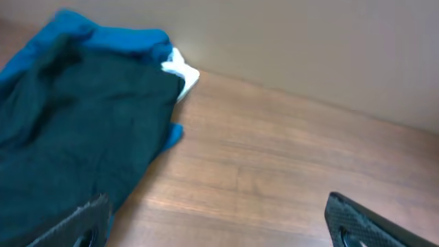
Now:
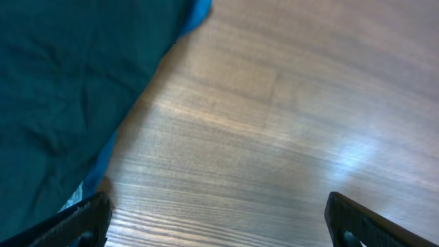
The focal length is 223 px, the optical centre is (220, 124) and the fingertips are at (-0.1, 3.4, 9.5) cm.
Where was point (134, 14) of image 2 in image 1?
[132, 137]
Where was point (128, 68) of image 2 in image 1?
[126, 169]
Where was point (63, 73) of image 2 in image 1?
[81, 173]
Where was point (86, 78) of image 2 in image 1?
[97, 175]
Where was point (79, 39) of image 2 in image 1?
[95, 152]
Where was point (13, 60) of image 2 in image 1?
[51, 165]
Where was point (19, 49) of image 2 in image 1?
[56, 159]
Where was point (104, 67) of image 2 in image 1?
[109, 169]
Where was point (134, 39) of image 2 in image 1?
[131, 151]
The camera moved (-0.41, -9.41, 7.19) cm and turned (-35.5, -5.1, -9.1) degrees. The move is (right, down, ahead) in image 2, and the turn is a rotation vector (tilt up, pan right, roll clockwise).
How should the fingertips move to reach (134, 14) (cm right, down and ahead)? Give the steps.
Same point in image 1: (132, 137)
Lens distortion: small
Without the rotation = (132, 137) rotated by (35.5, 5.1, 9.1) degrees = (151, -30)
Parallax in y = -30 − 14 = -44 px
Pixels from centre = -30 − 124 = -154 px
Depth = (focal length × move down − pixels from centre × move ahead) ÷ parallax = (223 × (-9.41) − (-154) × 7.19) ÷ (-44) = (-2098.43 − (-1107.26)) ÷ (-44) = -991.17 ÷ (-44) = 22.5 cm
Right of the camera = (x − centre x) × depth ÷ focal length = (134 − 220) × 22.5 ÷ 223 = -8.7 cm
Down from the camera = (y − centre y) × depth ÷ focal length = (14 − 124) × 22.5 ÷ 223 = -11.1 cm
Offset = (right, down, depth) − fingertips = (-8.7, -11.1, 22.5) − (-0.1, 3.4, 9.5) = (-8.6, -14.5, 13.0) cm
If I closed now, would that point be between the fingertips? no
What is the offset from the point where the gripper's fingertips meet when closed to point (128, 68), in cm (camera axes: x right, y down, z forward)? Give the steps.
Same point in image 1: (126, 169)
Lens distortion: small
Without the rotation = (126, 169) rotated by (35.5, 5.1, 9.1) degrees = (147, 10)
Parallax in y = 10 − 68 = -58 px
Pixels from centre = 10 − 124 = -114 px
Depth = (focal length × move down − pixels from centre × move ahead) ÷ parallax = (223 × (-9.41) − (-114) × 7.19) ÷ (-58) = (-2098.43 − (-819.66)) ÷ (-58) = -1278.77 ÷ (-58) = 22.0 cm
Right of the camera = (x − centre x) × depth ÷ focal length = (128 − 220) × 22.0 ÷ 223 = -9.1 cm
Down from the camera = (y − centre y) × depth ÷ focal length = (68 − 124) × 22.0 ÷ 223 = -5.5 cm
Offset = (right, down, depth) − fingertips = (-9.1, -5.5, 22.0) − (-0.1, 3.4, 9.5) = (-9.0, -8.9, 12.5) cm
If I closed now, would that point be between the fingertips? no
